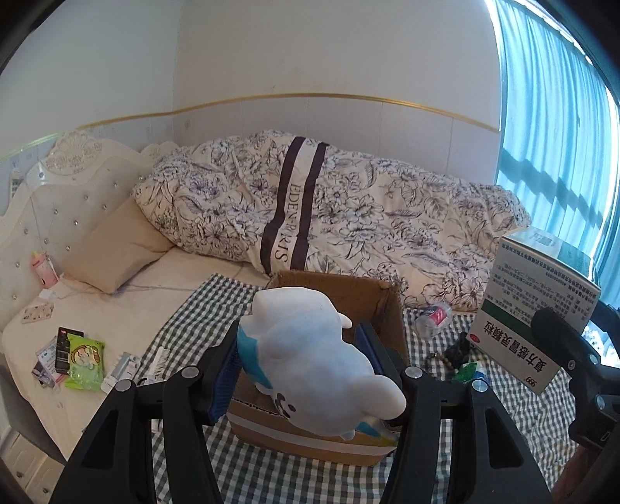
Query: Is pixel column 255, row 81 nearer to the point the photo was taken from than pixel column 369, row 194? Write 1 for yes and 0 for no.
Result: 0
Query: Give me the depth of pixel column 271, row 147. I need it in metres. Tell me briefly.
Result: The depth is 0.798 m.
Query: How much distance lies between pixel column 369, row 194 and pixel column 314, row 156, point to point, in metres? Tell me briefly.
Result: I'd say 0.242 m.
